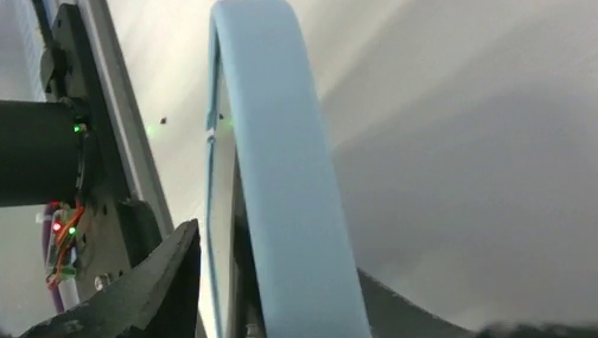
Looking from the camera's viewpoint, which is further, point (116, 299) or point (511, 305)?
point (511, 305)

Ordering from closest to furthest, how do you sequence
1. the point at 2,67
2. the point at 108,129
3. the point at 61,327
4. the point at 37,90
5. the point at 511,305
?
the point at 61,327 → the point at 511,305 → the point at 108,129 → the point at 37,90 → the point at 2,67

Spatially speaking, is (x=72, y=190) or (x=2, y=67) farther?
(x=2, y=67)

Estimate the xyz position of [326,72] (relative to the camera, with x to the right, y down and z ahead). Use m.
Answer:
(0.008, -0.031, 0.166)

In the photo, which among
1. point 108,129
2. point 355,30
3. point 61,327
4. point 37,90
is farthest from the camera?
point 37,90

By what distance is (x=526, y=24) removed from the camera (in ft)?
0.40

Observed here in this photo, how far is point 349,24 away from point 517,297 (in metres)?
0.09

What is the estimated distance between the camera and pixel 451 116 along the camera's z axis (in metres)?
0.13

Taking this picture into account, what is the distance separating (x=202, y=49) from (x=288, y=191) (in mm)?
163

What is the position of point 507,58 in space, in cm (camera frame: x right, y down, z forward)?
(4.8, -2.6, 12.4)

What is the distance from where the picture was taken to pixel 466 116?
0.431ft

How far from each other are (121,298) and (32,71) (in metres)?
0.39

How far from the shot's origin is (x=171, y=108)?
241 millimetres

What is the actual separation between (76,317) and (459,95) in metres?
0.10

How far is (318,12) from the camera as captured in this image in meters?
0.17

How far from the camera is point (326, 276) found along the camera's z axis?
0.07 metres

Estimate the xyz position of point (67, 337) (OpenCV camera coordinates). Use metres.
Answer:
(-0.029, 0.021, 0.061)

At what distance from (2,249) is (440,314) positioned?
512mm

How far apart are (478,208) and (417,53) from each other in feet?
0.14

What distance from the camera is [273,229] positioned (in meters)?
0.07

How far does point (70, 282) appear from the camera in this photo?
1.118 ft

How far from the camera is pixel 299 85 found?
0.08m

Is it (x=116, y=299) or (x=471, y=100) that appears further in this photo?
(x=471, y=100)
